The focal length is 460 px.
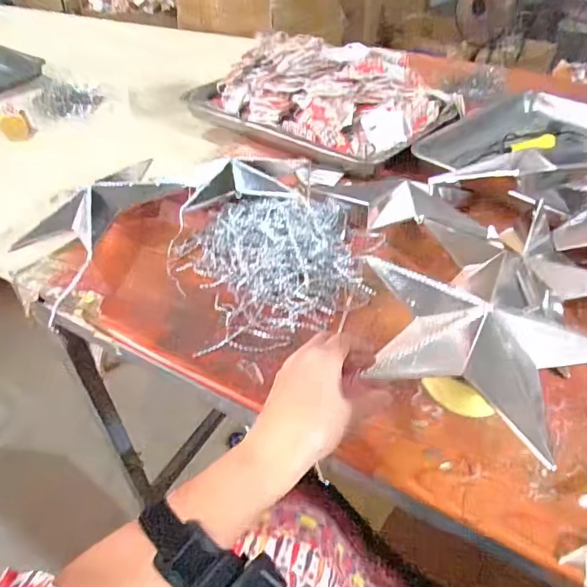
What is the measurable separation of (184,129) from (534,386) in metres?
0.983

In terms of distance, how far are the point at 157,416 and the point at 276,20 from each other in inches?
62.24

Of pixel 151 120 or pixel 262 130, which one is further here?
pixel 151 120

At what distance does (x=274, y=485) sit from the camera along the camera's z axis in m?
0.327

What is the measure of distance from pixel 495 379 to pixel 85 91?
45.02 inches

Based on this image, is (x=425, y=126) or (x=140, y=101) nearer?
(x=425, y=126)

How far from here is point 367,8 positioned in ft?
7.562

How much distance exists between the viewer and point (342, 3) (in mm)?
2227

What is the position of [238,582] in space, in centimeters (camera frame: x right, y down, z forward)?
(-3.7, 19.6, 31.3)

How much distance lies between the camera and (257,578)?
313 millimetres

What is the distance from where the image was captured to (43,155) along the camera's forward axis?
1.045 metres

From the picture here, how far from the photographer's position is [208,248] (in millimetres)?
629

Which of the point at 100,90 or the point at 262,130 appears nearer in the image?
the point at 262,130

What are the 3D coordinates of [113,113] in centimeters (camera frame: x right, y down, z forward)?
(-42.9, -42.9, 110.7)

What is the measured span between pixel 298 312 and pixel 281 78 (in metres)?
0.525

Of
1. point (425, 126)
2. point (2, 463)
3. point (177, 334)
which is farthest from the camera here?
point (2, 463)

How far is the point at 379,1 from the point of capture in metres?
2.319

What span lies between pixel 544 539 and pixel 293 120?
0.705 meters

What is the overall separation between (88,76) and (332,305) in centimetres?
102.7

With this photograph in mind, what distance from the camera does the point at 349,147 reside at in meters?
0.807

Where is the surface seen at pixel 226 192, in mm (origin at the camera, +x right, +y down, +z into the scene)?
(-99, -150, 688)

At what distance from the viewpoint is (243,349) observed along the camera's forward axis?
51.1 cm

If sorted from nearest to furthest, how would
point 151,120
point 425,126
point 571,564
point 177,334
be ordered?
point 571,564, point 177,334, point 425,126, point 151,120
